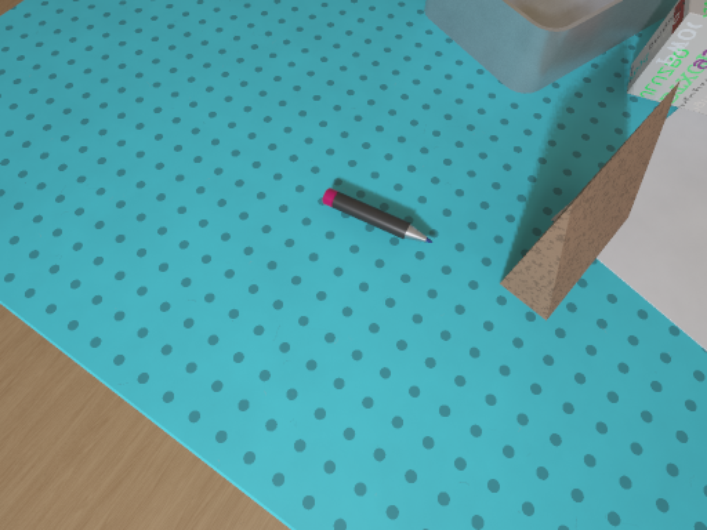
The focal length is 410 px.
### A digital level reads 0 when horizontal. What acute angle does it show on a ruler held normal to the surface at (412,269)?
90 deg.

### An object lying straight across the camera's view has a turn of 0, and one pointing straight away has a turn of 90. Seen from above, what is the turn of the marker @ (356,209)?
27 deg.

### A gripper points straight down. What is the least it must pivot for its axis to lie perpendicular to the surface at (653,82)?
90 deg.

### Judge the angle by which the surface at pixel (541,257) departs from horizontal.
90 deg.

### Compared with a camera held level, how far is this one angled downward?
66 deg.

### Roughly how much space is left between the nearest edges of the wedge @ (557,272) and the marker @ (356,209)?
63mm.

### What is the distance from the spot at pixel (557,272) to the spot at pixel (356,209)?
161mm.

